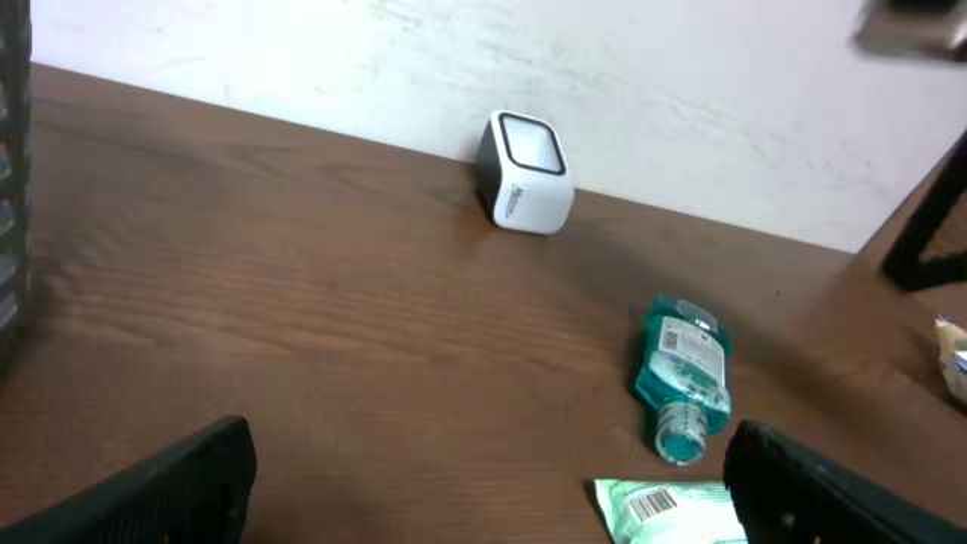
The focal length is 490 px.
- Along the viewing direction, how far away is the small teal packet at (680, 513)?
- Roughly 27.2cm.
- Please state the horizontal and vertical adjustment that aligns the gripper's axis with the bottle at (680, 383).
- Right 13.9cm, down 15.3cm.
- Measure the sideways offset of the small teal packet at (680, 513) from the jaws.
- Right 10.8cm.
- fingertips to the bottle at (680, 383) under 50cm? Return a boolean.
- True
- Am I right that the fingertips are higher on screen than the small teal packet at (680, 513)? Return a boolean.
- True.
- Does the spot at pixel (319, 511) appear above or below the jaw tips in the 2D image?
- Below.
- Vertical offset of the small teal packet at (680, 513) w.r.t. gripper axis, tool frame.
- Down 16.8cm.
